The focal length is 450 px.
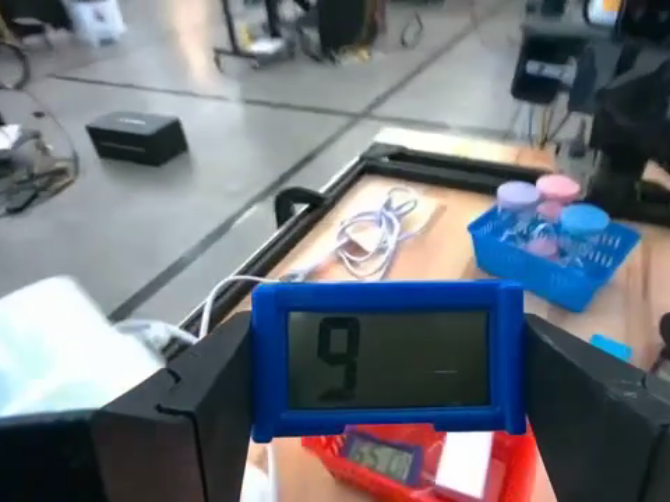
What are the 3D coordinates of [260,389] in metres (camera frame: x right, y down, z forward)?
(-0.014, 0.026, 0.085)

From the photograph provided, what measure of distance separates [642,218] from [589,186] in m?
0.080

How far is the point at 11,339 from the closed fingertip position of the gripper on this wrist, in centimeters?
25.0

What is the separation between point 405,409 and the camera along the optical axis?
9.3 centimetres

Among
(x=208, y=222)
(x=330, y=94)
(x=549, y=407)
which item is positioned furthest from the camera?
(x=330, y=94)

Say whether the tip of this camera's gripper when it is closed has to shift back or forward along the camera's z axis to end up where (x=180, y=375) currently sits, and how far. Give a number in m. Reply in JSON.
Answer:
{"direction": "back", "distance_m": 0.034}

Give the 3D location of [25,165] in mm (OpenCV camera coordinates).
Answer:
(-1916, -532, 2905)

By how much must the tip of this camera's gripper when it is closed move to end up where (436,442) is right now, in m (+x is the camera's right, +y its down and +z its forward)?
(0.064, 0.132, 0.243)

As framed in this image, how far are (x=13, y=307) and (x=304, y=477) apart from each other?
0.232 metres

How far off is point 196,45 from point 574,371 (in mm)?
5487

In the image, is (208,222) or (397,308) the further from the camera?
(208,222)

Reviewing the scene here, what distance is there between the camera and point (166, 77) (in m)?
4.180

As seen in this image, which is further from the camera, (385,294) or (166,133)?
(166,133)

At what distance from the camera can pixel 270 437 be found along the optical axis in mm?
91

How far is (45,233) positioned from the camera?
2296 millimetres

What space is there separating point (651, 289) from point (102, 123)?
320.1 centimetres

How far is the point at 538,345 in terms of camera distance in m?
0.090

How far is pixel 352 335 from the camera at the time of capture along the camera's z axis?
9.5cm

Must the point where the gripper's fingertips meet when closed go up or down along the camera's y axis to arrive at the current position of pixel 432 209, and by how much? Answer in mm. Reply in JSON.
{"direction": "up", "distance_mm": 78}

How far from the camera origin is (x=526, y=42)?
16.14 inches

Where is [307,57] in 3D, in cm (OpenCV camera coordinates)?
(-25.6, -185.8, 437.5)

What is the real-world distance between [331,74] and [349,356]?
13.466 feet

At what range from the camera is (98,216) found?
7.798 feet

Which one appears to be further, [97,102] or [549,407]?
[97,102]

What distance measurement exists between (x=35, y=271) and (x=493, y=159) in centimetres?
208.4

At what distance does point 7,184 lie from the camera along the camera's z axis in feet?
8.915

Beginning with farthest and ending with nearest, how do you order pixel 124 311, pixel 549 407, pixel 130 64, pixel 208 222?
pixel 130 64, pixel 208 222, pixel 124 311, pixel 549 407
